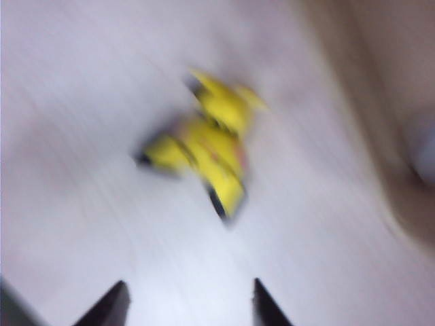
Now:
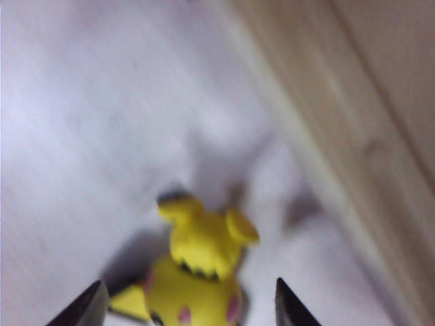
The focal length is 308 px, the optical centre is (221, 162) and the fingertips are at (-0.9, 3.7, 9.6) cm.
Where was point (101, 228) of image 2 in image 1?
[141, 102]
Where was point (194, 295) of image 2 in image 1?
[220, 142]
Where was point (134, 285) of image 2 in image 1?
[167, 135]
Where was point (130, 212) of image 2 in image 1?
[165, 92]
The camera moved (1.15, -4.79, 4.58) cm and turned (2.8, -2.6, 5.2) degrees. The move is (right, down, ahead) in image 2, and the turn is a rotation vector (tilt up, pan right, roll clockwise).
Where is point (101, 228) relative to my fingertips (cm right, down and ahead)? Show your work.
In image 1: (141, 102)
Lens distortion: small
With the camera's turn undone = (141, 102) rotated by (-2.8, 2.6, -5.2) degrees = (152, 125)
Parallax in y = 125 − 228 = -103 px
Pixels from centre = 125 − 162 = -37 px
Depth = (focal length × move down − pixels from centre × move ahead) ÷ parallax = (308 × (-4.79) − (-37) × 4.58) ÷ (-103) = (-1475.32 − (-169.46)) ÷ (-103) = -1305.86 ÷ (-103) = 12.7 cm
Right of the camera = (x − centre x) × depth ÷ focal length = (101 − 221) × 12.7 ÷ 308 = -4.9 cm
Down from the camera = (y − centre y) × depth ÷ focal length = (228 − 162) × 12.7 ÷ 308 = 2.7 cm
From the fingertips = (right, down, depth) − fingertips = (-4.9, 2.7, 12.7) − (-0.9, 3.7, 9.6) = (-4.0, -1.0, 3.1) cm
Between the fingers? no
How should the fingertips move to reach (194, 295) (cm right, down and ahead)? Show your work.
In image 1: (220, 142)
Lens distortion: small
With the camera's turn undone = (220, 142) rotated by (-2.8, 2.6, -5.2) degrees = (233, 157)
Parallax in y = 157 − 295 = -138 px
Pixels from centre = 157 − 162 = -5 px
Depth = (focal length × move down − pixels from centre × move ahead) ÷ parallax = (308 × (-4.79) − (-5) × 4.58) ÷ (-138) = (-1475.32 − (-22.9)) ÷ (-138) = -1452.42 ÷ (-138) = 10.5 cm
Right of the camera = (x − centre x) × depth ÷ focal length = (194 − 221) × 10.5 ÷ 308 = -0.9 cm
Down from the camera = (y − centre y) × depth ÷ focal length = (295 − 162) × 10.5 ÷ 308 = 4.5 cm
From the fingertips = (right, down, depth) − fingertips = (-0.9, 4.5, 10.5) − (-0.9, 3.7, 9.6) = (0.0, 0.8, 0.9) cm
Between the fingers? maybe
